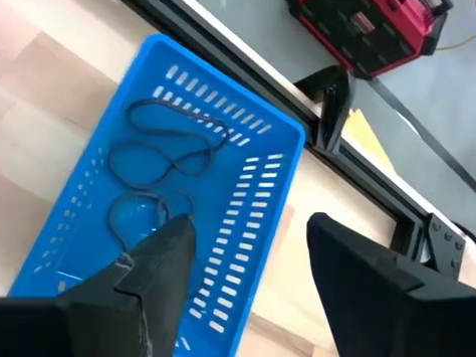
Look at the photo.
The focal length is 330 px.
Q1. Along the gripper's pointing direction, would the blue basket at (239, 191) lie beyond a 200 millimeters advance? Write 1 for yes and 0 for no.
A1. 0

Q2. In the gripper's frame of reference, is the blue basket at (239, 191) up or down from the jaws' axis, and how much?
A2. down 41 millimeters

